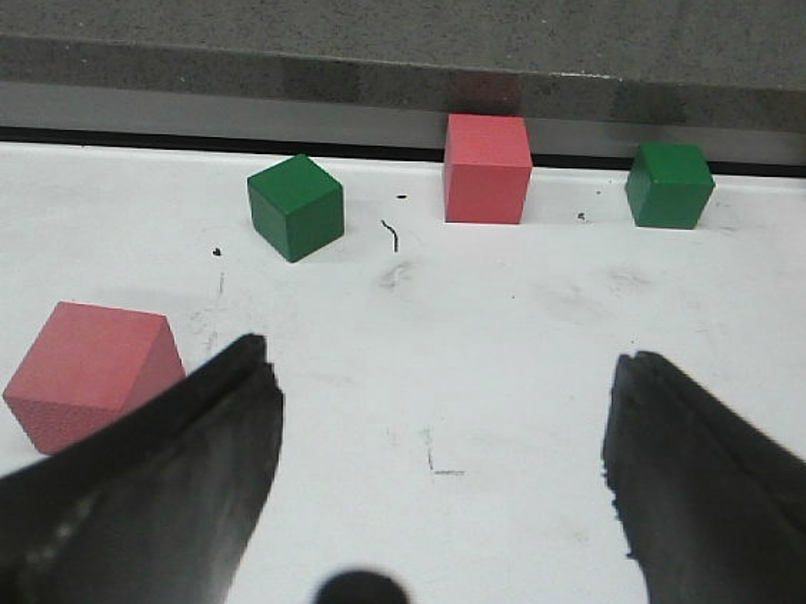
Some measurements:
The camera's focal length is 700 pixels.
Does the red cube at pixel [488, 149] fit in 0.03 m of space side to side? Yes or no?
No.

